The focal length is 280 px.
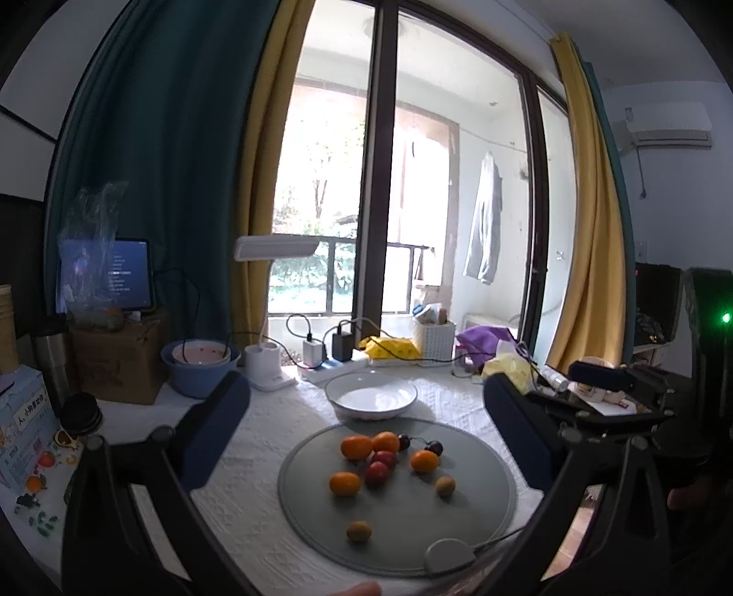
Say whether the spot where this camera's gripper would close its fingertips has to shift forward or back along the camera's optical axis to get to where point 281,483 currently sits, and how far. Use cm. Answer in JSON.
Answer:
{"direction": "forward", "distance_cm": 15.2}

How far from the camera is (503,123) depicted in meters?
1.00

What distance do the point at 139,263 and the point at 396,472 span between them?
64.9 centimetres

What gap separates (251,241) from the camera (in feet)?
1.34

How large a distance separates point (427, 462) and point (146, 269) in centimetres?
66.1

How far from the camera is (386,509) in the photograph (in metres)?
0.26

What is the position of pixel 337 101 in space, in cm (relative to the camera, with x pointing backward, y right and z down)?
(-70.3, -8.1, -59.0)

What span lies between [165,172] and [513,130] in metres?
1.40

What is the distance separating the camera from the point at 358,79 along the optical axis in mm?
711

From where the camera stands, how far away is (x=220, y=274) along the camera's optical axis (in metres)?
0.55

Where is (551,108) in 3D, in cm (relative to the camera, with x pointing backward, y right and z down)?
(-113.0, 114.0, -113.5)

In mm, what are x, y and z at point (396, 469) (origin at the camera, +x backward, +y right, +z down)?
(-330, 45, 239)

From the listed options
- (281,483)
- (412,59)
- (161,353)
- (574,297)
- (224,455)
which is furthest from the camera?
(574,297)

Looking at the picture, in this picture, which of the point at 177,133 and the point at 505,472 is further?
the point at 177,133

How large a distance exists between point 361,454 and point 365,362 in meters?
0.37

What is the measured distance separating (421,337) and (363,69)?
87.0cm

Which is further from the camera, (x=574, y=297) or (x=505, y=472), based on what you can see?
(x=574, y=297)

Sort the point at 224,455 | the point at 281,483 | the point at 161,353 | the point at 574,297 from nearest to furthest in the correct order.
the point at 281,483 → the point at 224,455 → the point at 161,353 → the point at 574,297

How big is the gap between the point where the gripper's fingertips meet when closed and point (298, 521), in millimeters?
243

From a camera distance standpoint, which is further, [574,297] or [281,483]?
[574,297]

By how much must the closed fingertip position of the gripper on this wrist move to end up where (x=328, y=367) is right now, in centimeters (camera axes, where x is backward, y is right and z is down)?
(-49.3, -8.0, 13.0)

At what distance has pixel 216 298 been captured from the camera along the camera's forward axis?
562mm

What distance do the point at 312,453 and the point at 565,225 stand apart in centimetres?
200.7

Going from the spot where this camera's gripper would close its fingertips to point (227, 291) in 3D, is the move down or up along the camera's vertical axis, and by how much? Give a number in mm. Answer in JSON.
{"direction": "up", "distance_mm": 44}

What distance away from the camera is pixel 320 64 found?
0.65 m

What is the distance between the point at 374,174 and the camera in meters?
0.74

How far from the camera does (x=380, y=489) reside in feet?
0.95
